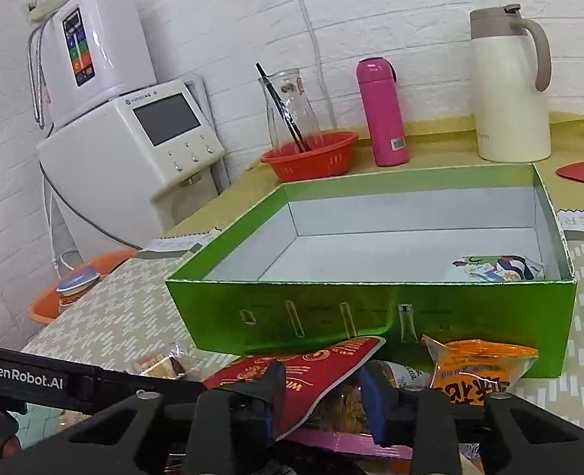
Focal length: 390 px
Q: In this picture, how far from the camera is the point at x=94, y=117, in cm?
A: approx. 75 cm
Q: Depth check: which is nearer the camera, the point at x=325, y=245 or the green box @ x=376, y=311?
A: the green box @ x=376, y=311
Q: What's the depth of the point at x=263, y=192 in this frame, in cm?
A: approx. 73 cm
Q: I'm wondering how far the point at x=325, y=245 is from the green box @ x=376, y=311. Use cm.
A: approx. 22 cm
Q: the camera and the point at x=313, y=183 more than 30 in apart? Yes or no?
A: no
